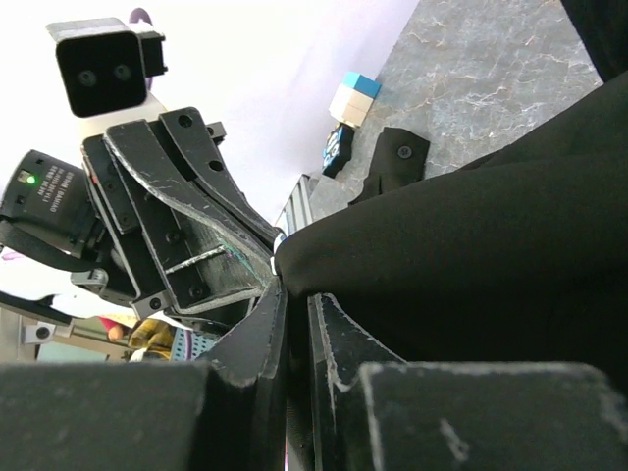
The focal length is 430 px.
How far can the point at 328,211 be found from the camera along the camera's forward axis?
559mm

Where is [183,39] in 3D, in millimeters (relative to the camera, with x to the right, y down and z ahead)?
(-181, -270, 579)

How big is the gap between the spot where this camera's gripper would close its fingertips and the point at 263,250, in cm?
2.3

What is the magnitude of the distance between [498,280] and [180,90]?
594 millimetres

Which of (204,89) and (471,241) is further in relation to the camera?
(204,89)

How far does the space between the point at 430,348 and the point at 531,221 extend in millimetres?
51

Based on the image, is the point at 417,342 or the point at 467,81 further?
the point at 467,81

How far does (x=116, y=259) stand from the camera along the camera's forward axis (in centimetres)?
31.4

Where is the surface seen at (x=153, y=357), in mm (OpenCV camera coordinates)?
(-293, 223, 763)

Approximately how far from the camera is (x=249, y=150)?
68.6 centimetres

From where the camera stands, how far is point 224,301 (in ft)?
0.627

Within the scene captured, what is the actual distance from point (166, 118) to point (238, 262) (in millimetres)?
93

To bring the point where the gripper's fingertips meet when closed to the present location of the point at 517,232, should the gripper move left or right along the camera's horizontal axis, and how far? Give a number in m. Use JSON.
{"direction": "right", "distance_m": 0.066}

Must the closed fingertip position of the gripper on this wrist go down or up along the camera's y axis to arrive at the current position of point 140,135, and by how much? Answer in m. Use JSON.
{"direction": "up", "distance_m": 0.066}

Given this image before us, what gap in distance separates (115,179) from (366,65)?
0.503m

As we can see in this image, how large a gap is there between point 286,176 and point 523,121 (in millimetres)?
474

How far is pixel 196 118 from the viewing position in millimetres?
224

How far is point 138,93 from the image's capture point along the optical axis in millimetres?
232

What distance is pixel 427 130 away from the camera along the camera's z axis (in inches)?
15.64

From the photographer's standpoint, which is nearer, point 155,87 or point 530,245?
point 530,245

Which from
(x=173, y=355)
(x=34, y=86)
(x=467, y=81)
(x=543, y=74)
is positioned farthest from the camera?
(x=173, y=355)

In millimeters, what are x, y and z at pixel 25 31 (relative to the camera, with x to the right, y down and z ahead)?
(-383, -270, 549)

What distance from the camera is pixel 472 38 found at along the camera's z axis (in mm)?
381

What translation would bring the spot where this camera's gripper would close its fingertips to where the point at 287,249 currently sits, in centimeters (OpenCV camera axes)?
(-0.4, -1.3, -1.0)

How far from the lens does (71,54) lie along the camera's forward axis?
0.200m

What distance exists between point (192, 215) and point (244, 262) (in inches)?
1.30

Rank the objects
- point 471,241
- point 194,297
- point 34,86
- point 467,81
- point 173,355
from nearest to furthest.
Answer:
point 471,241
point 194,297
point 467,81
point 34,86
point 173,355
